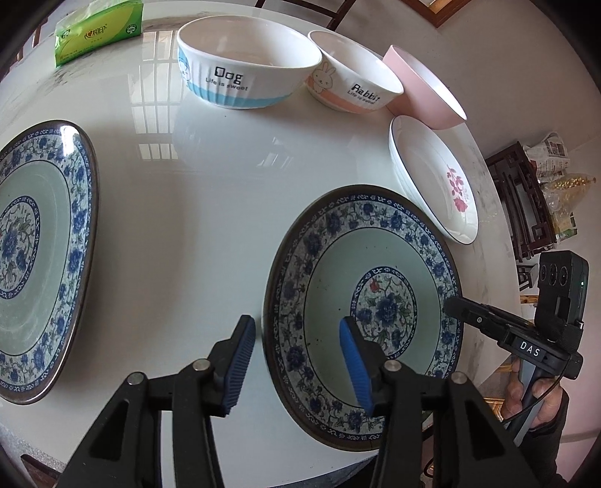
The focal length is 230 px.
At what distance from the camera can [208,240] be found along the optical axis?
12.9 cm

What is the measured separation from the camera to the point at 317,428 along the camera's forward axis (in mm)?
106

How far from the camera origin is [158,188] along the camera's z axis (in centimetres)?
12.3

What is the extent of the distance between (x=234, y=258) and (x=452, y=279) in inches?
7.87

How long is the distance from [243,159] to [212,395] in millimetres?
147

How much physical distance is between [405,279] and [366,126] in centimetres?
17.8

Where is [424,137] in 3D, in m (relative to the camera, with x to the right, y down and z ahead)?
(0.175, -0.166, 0.247)

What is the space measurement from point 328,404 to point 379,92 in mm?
250

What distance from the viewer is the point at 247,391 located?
11.8 cm

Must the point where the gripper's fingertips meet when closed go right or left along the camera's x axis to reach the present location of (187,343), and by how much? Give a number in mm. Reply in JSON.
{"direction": "left", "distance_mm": 60}

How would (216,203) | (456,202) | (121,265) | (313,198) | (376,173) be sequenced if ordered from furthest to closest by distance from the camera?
(456,202) → (376,173) → (313,198) → (216,203) → (121,265)

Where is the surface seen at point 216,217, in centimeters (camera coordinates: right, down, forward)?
(-4.9, -2.6, 13.5)

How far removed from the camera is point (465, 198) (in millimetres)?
254

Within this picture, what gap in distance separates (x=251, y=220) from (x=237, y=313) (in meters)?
0.059

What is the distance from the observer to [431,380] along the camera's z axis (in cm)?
6.8

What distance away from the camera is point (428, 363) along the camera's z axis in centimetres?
16.7

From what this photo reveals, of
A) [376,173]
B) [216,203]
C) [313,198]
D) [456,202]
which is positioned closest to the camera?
[216,203]

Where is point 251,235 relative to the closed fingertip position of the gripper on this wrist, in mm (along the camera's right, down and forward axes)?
(-28, -50, 11)

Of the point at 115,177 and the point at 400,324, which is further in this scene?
the point at 400,324

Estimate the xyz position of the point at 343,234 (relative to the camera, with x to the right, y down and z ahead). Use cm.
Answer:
(3.2, -1.7, 15.6)

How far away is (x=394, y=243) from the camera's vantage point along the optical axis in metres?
0.179

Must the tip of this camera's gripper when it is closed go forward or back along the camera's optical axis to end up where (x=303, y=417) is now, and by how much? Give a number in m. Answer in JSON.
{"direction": "back", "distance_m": 0.026}

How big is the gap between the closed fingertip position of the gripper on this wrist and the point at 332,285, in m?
0.033

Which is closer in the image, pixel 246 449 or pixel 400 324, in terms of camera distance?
pixel 246 449

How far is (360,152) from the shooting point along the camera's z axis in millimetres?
206

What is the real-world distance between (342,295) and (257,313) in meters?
0.057

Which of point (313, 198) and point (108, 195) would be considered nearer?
point (108, 195)
